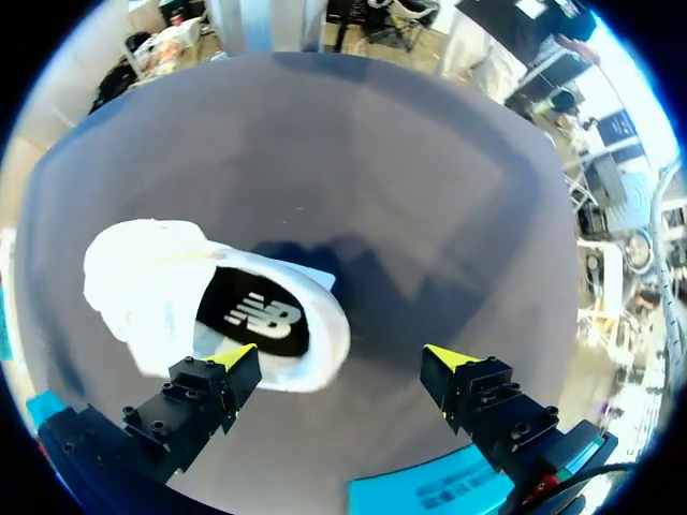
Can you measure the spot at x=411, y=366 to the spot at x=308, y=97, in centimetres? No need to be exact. approximately 35 cm
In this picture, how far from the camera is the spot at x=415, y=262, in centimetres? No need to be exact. approximately 24 cm
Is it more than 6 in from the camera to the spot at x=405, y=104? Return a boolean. true
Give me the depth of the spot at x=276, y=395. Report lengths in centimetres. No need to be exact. approximately 20 cm
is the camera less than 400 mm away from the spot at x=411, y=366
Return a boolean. true
